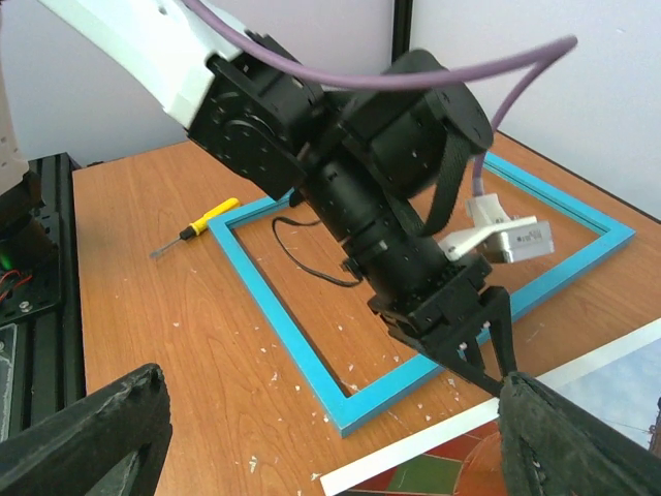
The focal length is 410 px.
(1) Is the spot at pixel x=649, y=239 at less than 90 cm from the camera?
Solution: Yes
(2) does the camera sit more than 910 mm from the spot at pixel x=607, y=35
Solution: No
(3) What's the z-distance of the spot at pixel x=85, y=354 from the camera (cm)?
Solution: 42 cm
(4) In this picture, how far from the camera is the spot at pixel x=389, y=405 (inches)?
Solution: 14 in
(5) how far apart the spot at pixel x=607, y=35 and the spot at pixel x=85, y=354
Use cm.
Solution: 75 cm
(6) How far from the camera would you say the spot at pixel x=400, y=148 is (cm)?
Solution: 23 cm
